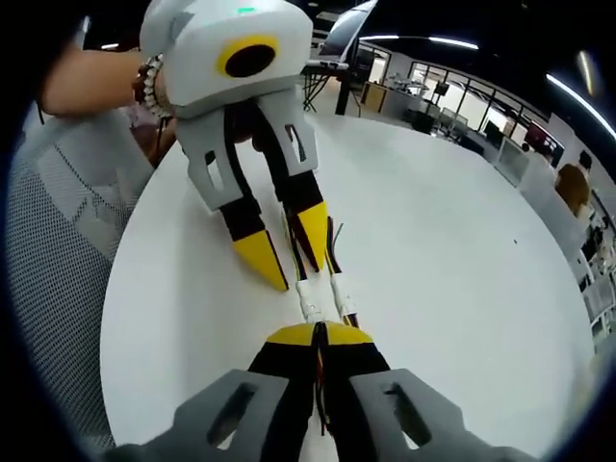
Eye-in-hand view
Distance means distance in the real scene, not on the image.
Distance of point (279, 196) relative to point (192, 111)?

around 0.079 metres

Kindly provide the distance between point (362, 396) and point (302, 66).

around 0.150 metres

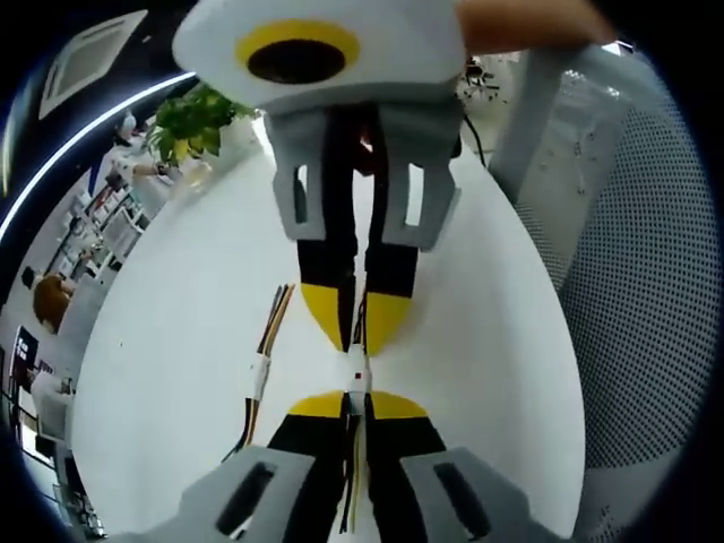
Distance of point (459, 438) relative to point (224, 204)?

around 0.484 metres

Kindly provide the distance between point (217, 390) and point (386, 143).

around 0.205 metres

